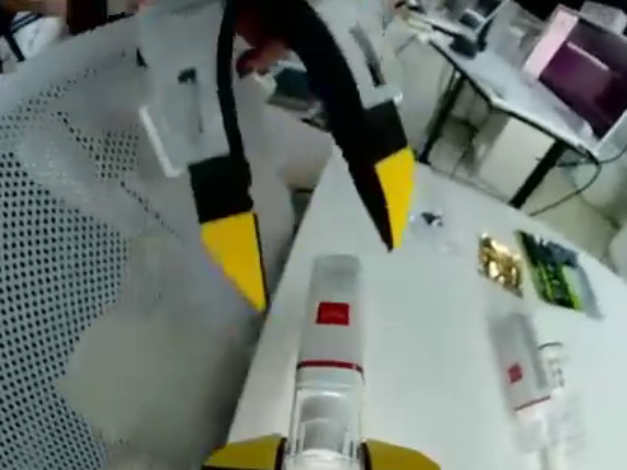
Estimate the camera's range to pixel (576, 209). Use millimetres. No need to be exact. Don't use digits.
two thousand three hundred seventy-eight millimetres
hey which is further back, pixel (336, 429) or pixel (283, 230)
pixel (283, 230)
How far is pixel (553, 82) from me, looking through this camera in millimetres? No need to be exact. Don't use digits.
four hundred eighty-six millimetres
